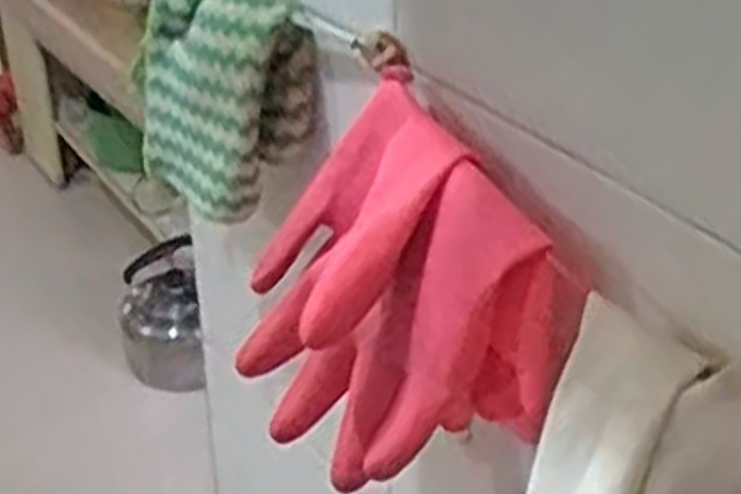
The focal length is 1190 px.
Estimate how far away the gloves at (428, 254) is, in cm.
55.8
